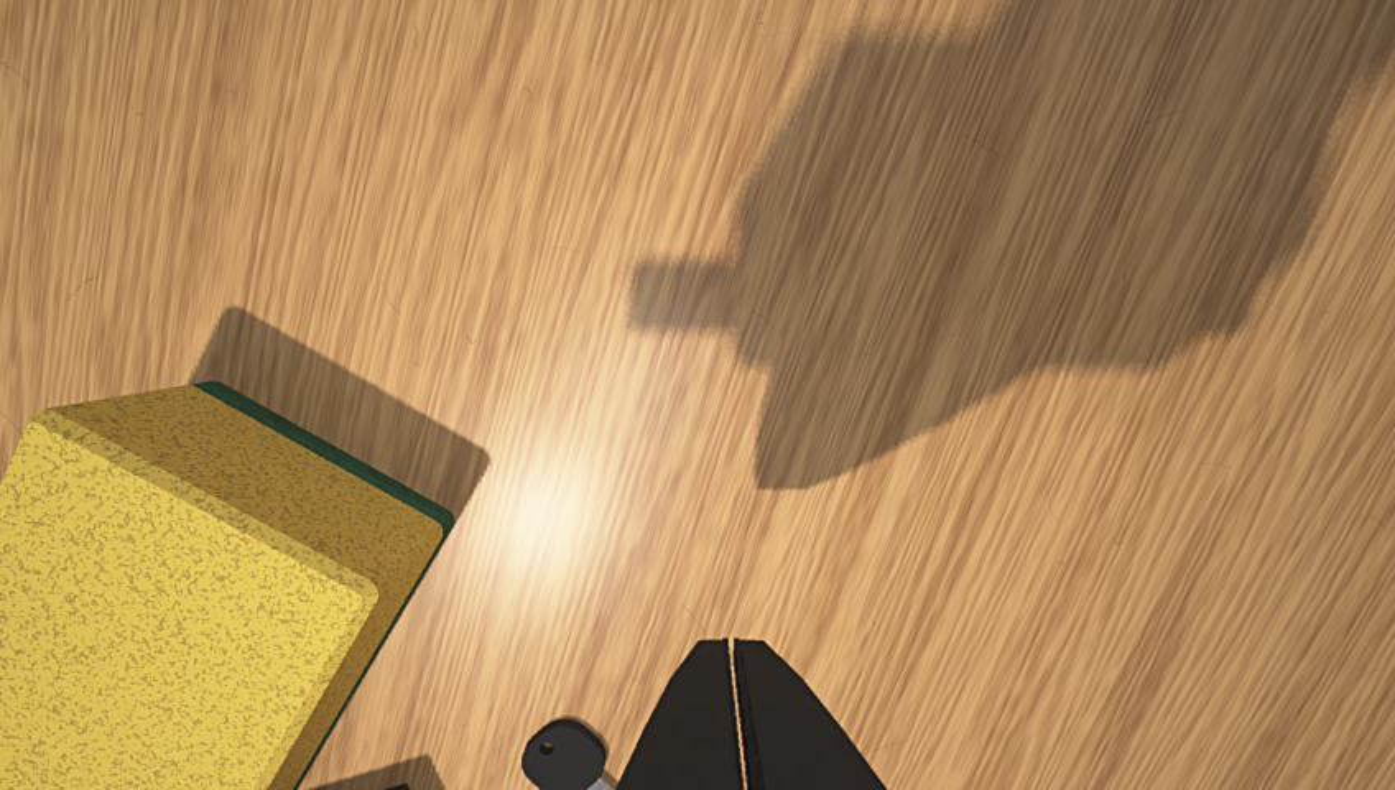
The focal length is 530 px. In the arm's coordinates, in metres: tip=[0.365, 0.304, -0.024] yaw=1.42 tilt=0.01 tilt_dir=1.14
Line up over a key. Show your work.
Key: pixel (566, 757)
Going straight down, the gripper lands at: (717, 546)
Error right in the picture ≈ -0.041 m
Error up in the picture ≈ -0.062 m
Picture right, in the arm's axes = (cos(yaw), sin(yaw)) = (cos(1.42), sin(1.42)) = (0.150, 0.989)
Picture up, in the arm's axes = (-sin(yaw), cos(yaw)) = (-0.989, 0.150)
Move = error right * picture right + error up * picture up = -0.041 * (0.150, 0.989) + (-0.062) * (-0.989, 0.150) = (0.055, -0.050) m
New position = tip + move = (0.365, 0.304) + (0.055, -0.050) = (0.420, 0.254) m
Distance to move = sqrt(0.055^2 + (-0.050)^2) = 0.074 m
Lined up before the move (within 0.02 m)? 0.074 >= 0.02, so no
